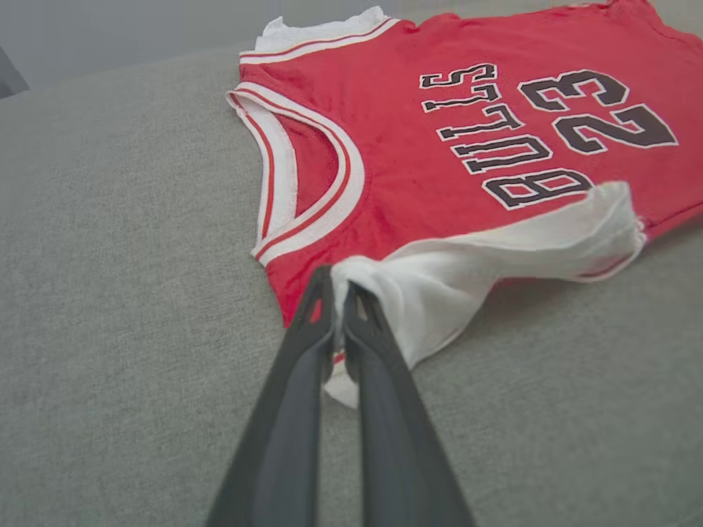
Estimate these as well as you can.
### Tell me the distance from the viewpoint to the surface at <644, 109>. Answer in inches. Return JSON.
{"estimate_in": 10.6}

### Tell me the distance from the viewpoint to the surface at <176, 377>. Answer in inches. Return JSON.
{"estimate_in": 6.6}

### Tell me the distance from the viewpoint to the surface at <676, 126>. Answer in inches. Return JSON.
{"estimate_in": 10.2}

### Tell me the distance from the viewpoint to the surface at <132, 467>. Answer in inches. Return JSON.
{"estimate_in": 5.9}

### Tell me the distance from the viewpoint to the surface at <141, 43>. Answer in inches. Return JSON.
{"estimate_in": 20.3}

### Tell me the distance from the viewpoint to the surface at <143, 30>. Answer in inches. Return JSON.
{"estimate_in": 19.8}

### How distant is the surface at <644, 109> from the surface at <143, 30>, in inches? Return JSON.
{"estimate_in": 25.1}

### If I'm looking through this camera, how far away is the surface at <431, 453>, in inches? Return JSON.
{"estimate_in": 2.3}

